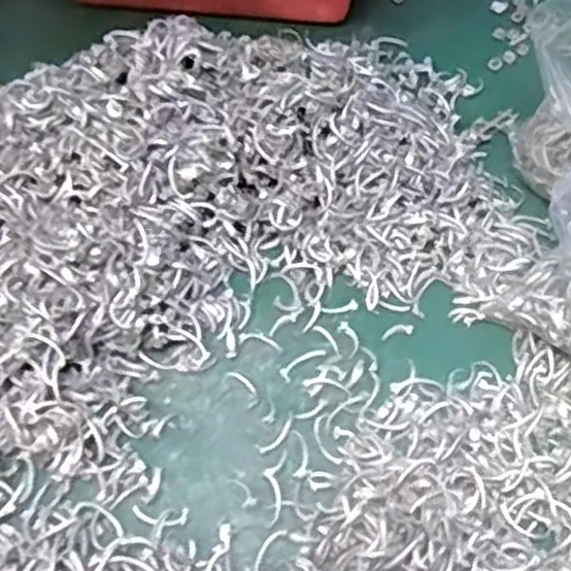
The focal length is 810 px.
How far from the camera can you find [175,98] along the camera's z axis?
55.3cm

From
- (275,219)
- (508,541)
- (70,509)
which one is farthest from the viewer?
(275,219)

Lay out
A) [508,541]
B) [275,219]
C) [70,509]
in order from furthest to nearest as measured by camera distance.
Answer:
[275,219]
[70,509]
[508,541]

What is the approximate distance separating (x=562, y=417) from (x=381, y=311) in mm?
128

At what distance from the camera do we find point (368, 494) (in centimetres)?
43.9

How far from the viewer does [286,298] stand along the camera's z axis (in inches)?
20.82

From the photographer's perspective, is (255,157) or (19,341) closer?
(19,341)

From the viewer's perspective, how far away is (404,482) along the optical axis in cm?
44.2

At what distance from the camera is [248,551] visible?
447 millimetres

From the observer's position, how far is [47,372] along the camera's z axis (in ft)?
1.602

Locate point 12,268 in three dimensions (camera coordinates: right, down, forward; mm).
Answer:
(-158, -12, 501)

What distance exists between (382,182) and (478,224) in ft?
0.234

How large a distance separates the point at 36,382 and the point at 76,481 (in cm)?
6.2

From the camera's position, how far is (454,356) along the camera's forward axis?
0.494m

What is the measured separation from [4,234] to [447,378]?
11.31 inches

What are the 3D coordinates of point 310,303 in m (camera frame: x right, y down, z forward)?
(0.017, 0.011, 0.528)

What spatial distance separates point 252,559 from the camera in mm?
445

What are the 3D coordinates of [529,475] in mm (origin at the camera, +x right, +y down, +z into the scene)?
(134, 103, 441)

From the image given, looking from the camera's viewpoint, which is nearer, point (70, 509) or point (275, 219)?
point (70, 509)

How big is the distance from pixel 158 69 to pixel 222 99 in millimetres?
51

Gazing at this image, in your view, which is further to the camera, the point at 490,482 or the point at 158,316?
the point at 158,316

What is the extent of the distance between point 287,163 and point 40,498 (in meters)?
0.250

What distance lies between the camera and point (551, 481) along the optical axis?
438 mm
